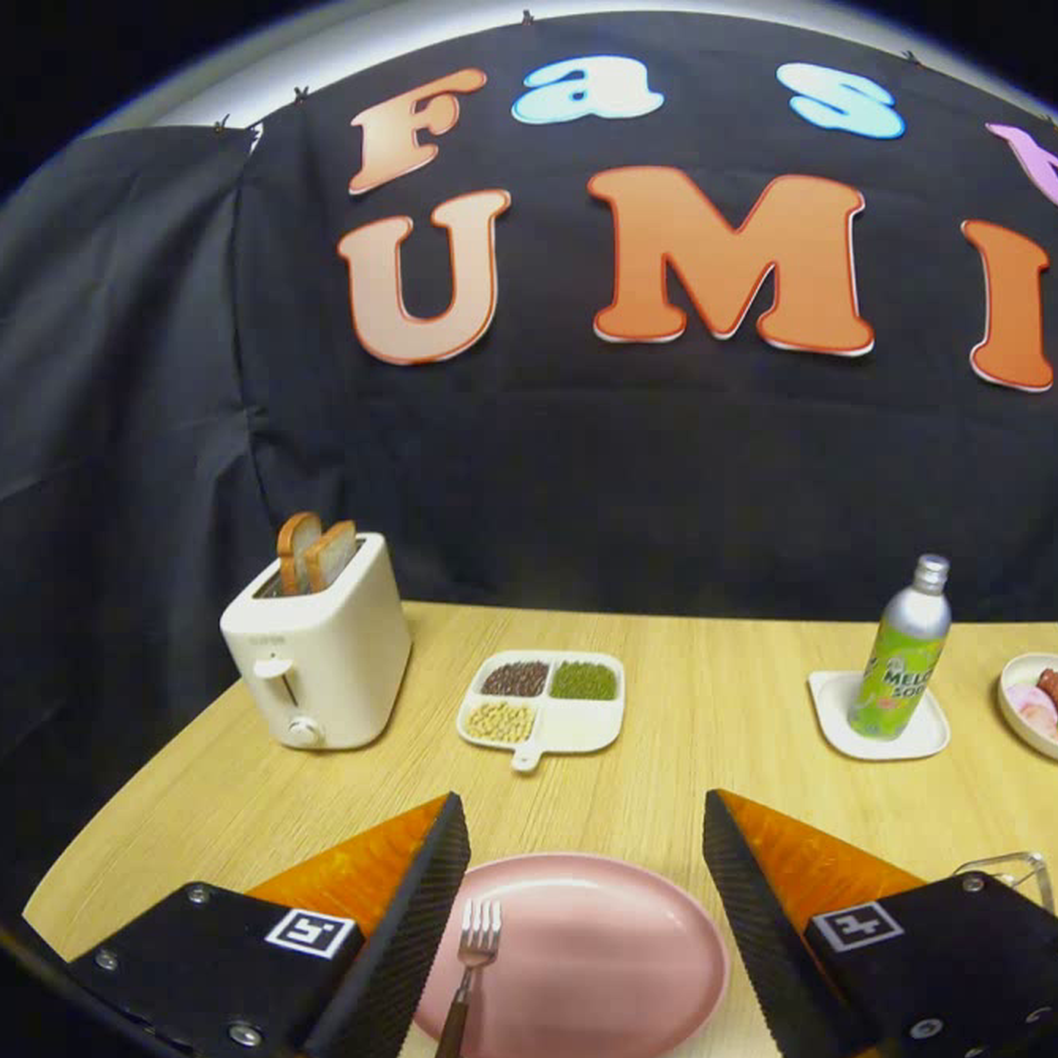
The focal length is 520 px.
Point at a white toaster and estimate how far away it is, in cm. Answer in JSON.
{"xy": [315, 642], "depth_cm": 37.4}
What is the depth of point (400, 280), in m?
0.582
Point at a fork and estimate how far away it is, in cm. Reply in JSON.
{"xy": [484, 911], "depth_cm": 27.5}
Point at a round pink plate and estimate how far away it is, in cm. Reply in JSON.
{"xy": [611, 970], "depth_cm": 23.3}
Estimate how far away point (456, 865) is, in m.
0.123
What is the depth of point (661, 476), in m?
0.652
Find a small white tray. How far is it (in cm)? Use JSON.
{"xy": [576, 725], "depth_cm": 45.9}
